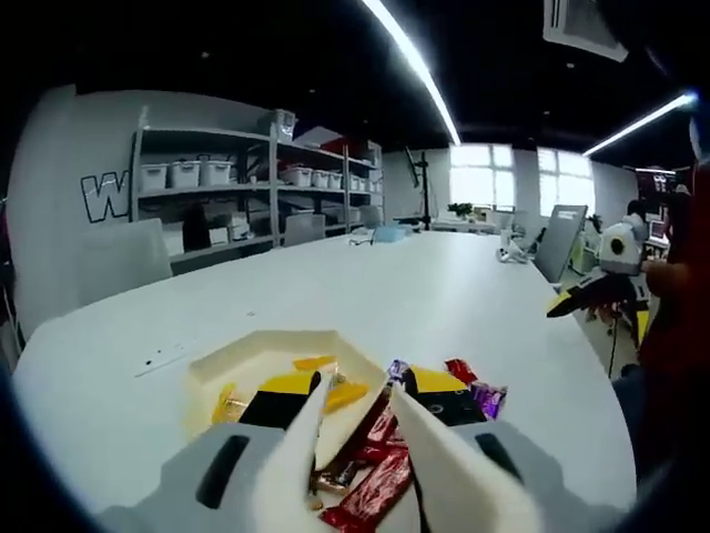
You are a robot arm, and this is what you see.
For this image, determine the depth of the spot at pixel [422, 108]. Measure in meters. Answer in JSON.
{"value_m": 3.22}
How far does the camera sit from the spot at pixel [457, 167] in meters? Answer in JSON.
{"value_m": 4.77}
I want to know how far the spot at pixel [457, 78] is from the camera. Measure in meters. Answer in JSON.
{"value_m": 2.13}
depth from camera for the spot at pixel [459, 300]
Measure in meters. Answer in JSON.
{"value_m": 0.44}
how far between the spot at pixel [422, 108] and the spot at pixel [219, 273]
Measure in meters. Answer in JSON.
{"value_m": 4.02}
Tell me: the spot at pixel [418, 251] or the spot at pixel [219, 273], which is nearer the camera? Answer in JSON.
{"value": "spot at pixel [219, 273]"}
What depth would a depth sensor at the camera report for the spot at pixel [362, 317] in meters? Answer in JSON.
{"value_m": 0.40}
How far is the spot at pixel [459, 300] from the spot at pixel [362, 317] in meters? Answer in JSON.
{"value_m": 0.21}
